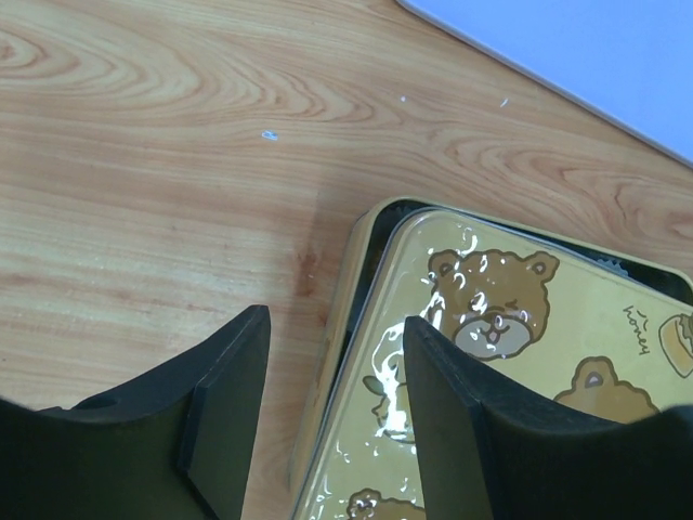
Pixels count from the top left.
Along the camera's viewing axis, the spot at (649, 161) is 12.0 inches out.
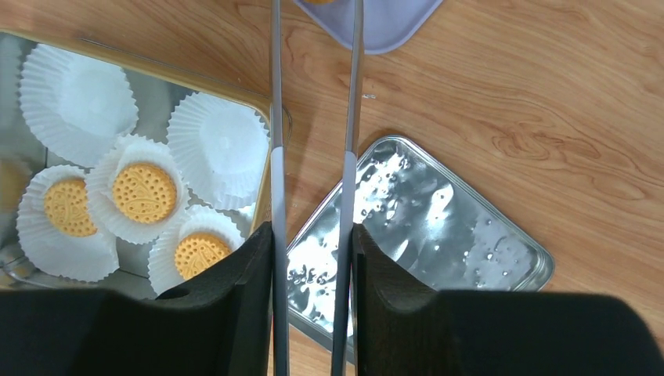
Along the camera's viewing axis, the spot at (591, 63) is 9.2 inches out.
